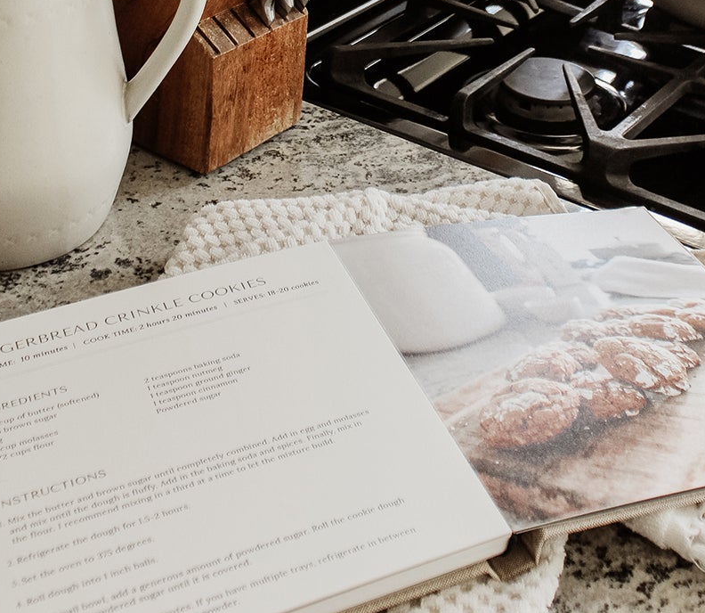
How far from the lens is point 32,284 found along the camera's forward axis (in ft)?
1.88

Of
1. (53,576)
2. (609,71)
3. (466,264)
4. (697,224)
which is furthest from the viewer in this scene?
(609,71)

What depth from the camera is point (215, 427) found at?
42cm

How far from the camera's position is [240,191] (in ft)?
2.19

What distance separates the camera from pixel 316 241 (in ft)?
1.80

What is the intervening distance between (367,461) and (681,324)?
0.65 ft

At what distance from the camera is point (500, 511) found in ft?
1.31

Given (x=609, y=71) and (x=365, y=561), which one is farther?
(x=609, y=71)

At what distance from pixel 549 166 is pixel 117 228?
321 millimetres

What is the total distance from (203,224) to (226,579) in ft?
0.86

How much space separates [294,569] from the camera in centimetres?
37

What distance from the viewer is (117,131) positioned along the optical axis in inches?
22.3

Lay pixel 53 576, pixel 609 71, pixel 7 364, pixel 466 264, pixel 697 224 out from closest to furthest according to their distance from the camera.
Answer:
pixel 53 576
pixel 7 364
pixel 466 264
pixel 697 224
pixel 609 71

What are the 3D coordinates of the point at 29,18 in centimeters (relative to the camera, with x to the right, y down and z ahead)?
(-17, -15, 49)

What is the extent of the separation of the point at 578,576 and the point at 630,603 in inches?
1.0

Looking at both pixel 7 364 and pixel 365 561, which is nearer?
pixel 365 561

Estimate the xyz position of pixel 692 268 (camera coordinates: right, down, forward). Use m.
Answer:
(0.20, -0.02, 0.54)

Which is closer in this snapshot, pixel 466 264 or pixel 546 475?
pixel 546 475

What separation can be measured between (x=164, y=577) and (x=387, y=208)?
297 mm

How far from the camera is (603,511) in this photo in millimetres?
406

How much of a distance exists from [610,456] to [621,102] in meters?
0.50

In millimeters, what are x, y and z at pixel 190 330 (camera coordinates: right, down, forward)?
(-80, 12, 473)

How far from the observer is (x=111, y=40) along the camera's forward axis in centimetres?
54
